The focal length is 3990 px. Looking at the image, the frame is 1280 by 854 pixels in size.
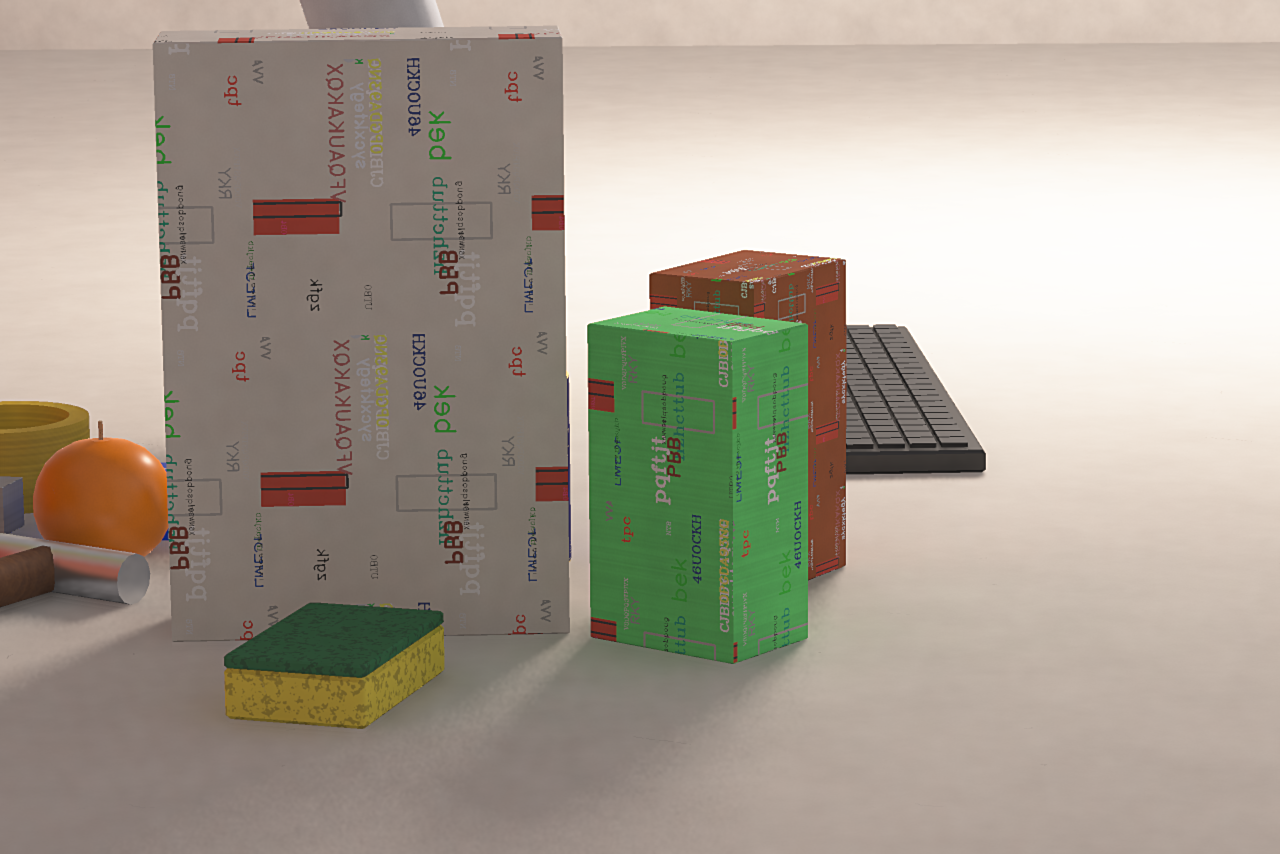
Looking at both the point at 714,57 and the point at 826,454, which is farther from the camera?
the point at 714,57

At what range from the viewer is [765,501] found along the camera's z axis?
1.960m

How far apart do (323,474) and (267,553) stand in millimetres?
49

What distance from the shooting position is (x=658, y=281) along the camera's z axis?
2.079 m

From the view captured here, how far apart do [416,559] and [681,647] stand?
0.470ft

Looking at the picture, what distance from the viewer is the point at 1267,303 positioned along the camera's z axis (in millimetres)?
2973

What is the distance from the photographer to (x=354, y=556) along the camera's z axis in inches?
78.86

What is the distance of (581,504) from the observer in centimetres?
231.4

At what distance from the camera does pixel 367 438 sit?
1.992 metres

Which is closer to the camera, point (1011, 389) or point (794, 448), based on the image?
point (794, 448)

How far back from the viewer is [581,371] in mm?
2726

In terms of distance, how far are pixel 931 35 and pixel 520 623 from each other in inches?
113.87

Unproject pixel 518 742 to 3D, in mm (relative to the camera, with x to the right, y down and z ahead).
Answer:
(-55, 144, 1822)

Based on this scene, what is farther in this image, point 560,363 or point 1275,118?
point 1275,118

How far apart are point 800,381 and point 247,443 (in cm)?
27.7

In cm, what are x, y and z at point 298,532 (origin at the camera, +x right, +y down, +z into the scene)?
(-17.1, 5.3, 199.9)

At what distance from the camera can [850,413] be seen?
248.6 cm
